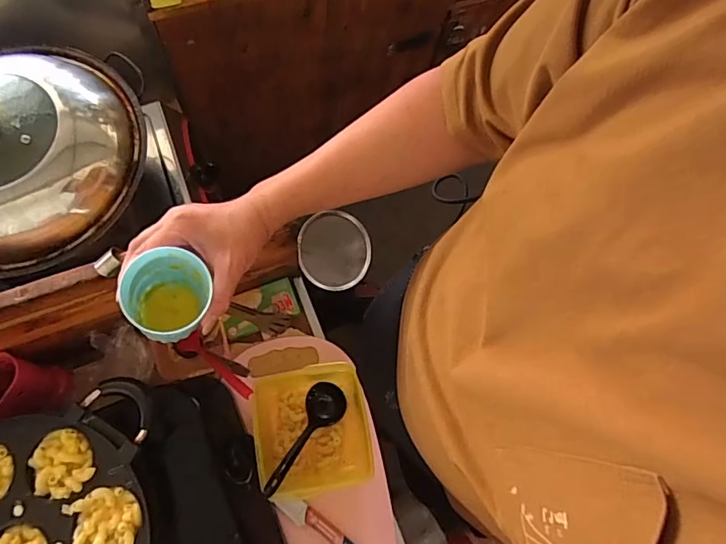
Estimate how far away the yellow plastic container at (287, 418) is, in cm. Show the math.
Edges: (312, 366), (312, 495)
Actual span: about 17.4 cm
Span in pixels = 495 - 366 = 129 px
Focal length: about 490 px
Depth = focal length * actual span / span in pixels = 490 * 17.4 / 129 = 66.1 cm
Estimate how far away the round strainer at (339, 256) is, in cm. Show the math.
Edges: (334, 210), (334, 292)
Actual span: about 12.5 cm
Span in pixels = 292 - 210 = 82 px
Depth = focal length * actual span / span in pixels = 490 * 12.5 / 82 = 74.7 cm
